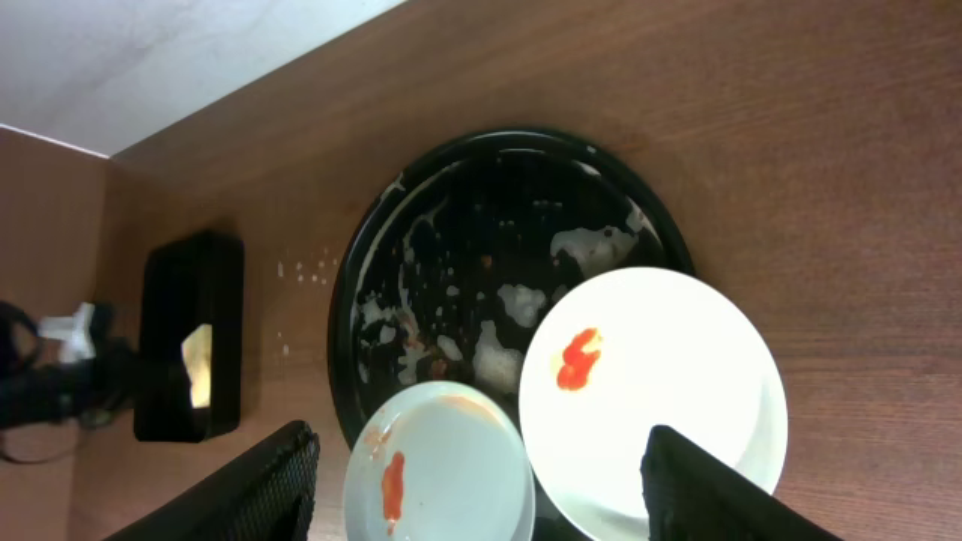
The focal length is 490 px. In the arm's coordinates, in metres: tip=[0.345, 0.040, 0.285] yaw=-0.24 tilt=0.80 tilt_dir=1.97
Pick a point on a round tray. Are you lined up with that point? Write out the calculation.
Round tray: at (349, 325)
Going straight down, the gripper lands at: (692, 387)
Offset right in the picture ≈ -0.338 m
Offset up in the picture ≈ 0.052 m
Picture right, in the arm's axes = (cos(yaw), sin(yaw)) = (cos(-0.24), sin(-0.24)) = (0.971, -0.238)
Picture up, in the arm's axes = (-sin(yaw), cos(yaw)) = (0.238, 0.971)
Move = offset right * picture right + offset up * picture up = -0.338 * (0.971, -0.238) + 0.052 * (0.238, 0.971) = (-0.316, 0.131) m
New position = tip + move = (0.345, 0.040) + (-0.316, 0.131) = (0.029, 0.171) m
Distance to move = sqrt((-0.316)^2 + 0.131^2) = 0.342 m
Lined up (within 0.02 m)? 0.342 >= 0.02, so no
